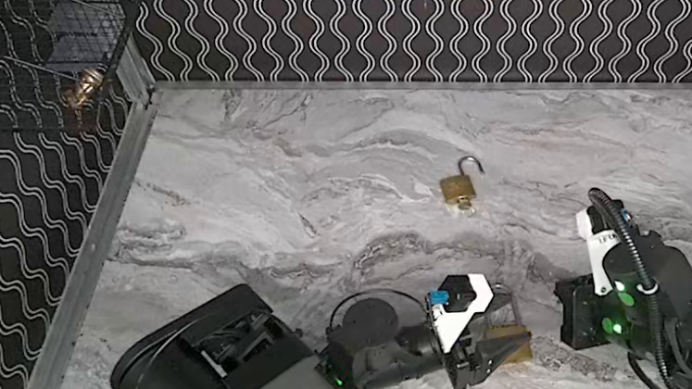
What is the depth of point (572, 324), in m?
0.691
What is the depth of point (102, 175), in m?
1.146
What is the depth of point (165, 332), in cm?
51.7
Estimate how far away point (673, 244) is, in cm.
103.4
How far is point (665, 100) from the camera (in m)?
1.215
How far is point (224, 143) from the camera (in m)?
1.155
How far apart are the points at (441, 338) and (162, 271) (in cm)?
47.0
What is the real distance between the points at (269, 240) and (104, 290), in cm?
23.7
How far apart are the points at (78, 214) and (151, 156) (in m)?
0.142
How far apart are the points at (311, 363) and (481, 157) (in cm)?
64.3
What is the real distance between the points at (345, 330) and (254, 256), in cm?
36.7
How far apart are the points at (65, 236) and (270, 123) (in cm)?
35.4
